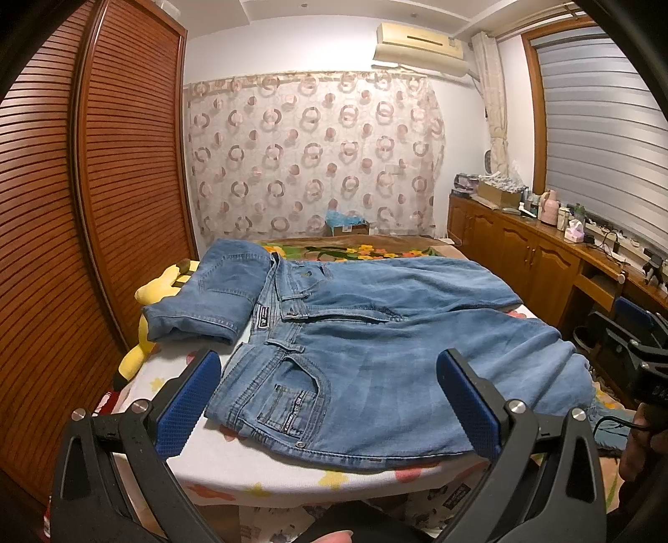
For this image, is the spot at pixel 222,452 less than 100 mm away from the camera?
no
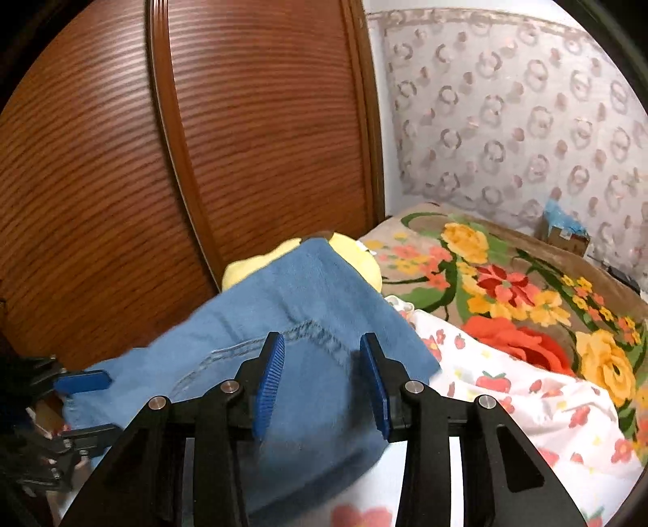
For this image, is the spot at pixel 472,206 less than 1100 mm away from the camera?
no
